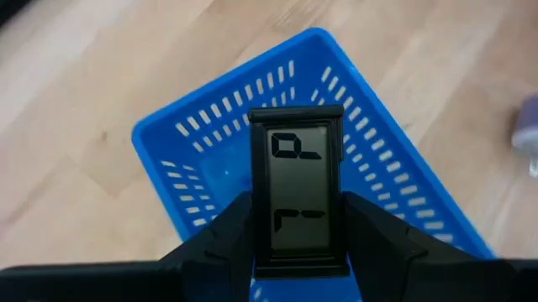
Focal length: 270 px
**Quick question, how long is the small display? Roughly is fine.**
6 centimeters

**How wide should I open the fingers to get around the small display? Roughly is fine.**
3 centimeters

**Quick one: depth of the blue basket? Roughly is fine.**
20 centimeters

